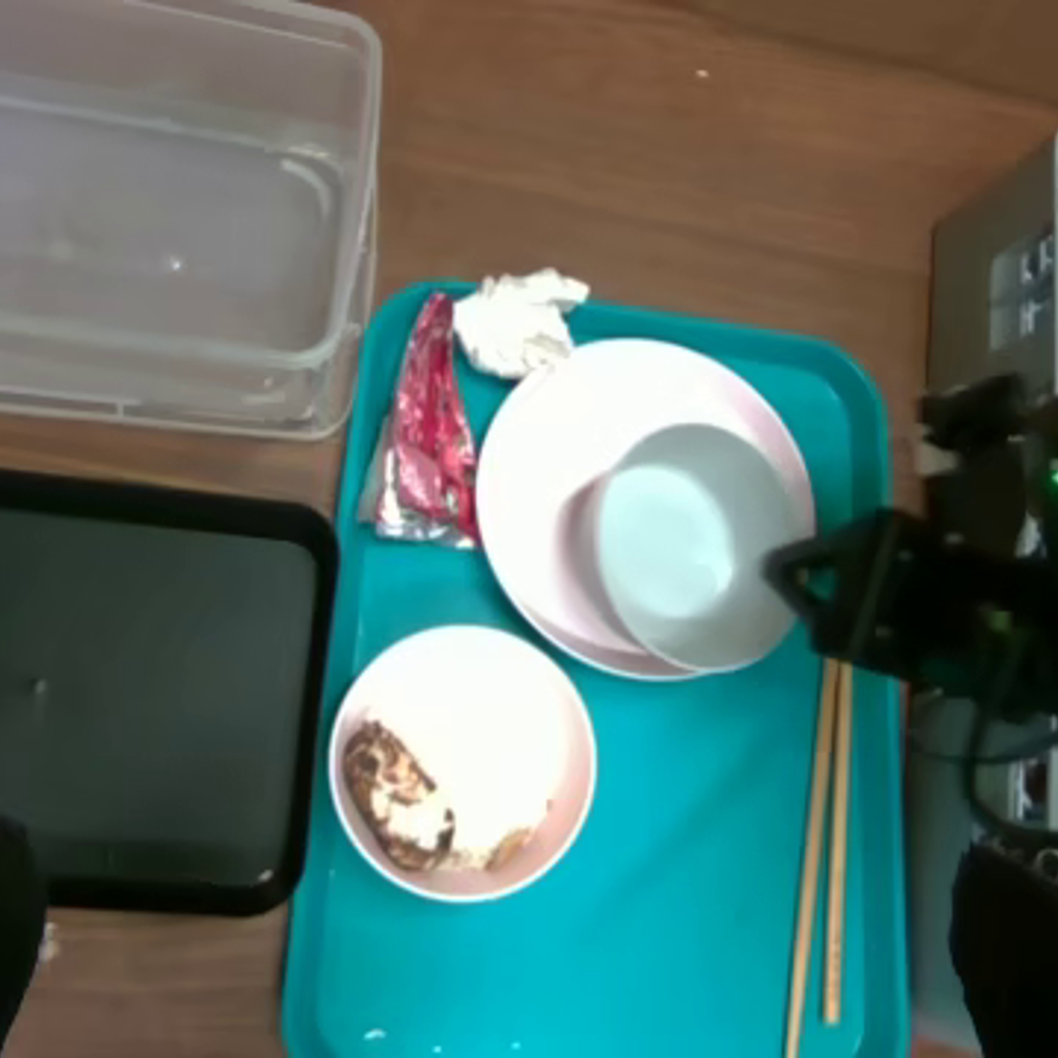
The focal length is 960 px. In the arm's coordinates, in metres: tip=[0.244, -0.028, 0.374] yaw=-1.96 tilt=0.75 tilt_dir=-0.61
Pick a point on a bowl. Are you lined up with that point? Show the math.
Bowl: pixel (462, 671)
Going straight down, the gripper lands at: (339, 815)
Error right in the picture: about 0.056 m
Error up in the picture: about 0.067 m
Picture right, in the arm's axes = (cos(yaw), sin(yaw)) = (cos(-1.96), sin(-1.96)) = (-0.379, -0.925)
Picture up, in the arm's axes = (-sin(yaw), cos(yaw)) = (0.925, -0.379)
Move = error right * picture right + error up * picture up = 0.056 * (-0.379, -0.925) + 0.067 * (0.925, -0.379) = (0.041, -0.077) m
Target = tip + move = (0.244, -0.028) + (0.041, -0.077) = (0.285, -0.105) m
Length of the move = sqrt(0.041^2 + (-0.077)^2) = 0.087 m
Lined up (within 0.02 m)? 0.087 >= 0.02, so no
